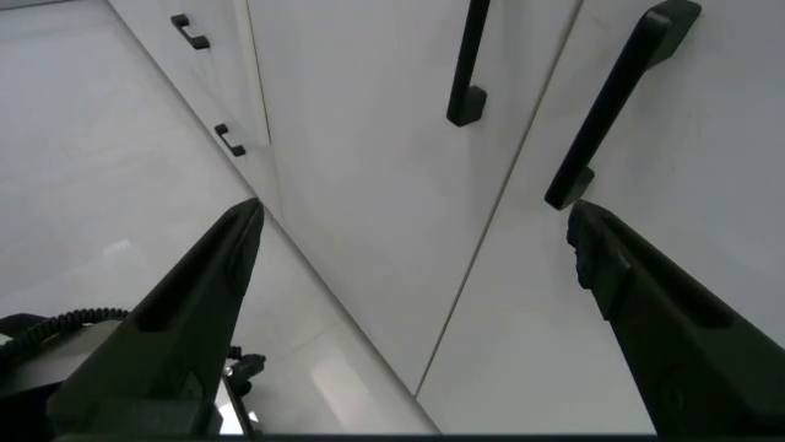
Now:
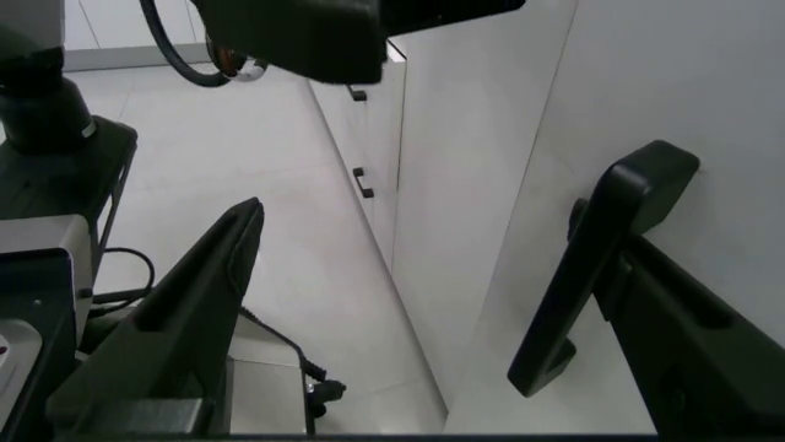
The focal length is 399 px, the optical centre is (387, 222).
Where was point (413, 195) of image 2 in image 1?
[290, 145]
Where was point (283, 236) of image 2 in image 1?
[152, 216]
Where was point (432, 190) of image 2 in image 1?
[309, 137]
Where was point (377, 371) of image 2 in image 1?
[295, 326]
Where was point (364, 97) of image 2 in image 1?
[207, 44]
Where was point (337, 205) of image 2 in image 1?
[206, 169]
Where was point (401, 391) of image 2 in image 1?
[324, 337]
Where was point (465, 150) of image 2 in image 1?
[336, 90]
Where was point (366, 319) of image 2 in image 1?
[270, 280]
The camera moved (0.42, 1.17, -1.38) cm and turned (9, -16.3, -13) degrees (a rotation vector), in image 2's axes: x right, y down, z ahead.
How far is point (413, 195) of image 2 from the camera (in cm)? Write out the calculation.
Match in image 1: (290, 145)
Lens distortion: small
With the camera's turn undone = (290, 145) rotated by (-9, 16.3, 13) degrees = (417, 203)
Disparity in y = 203 - 195 = 8 px, too small to triangulate
Depth by eye ~ 59.5 cm
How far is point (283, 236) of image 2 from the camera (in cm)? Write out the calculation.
Match in image 1: (152, 216)
Lens distortion: small
With the camera's turn undone = (152, 216) rotated by (-9, 16.3, 13) degrees = (285, 241)
Disparity in y = 241 - 236 = 5 px, too small to triangulate
Depth by eye ~ 101.4 cm
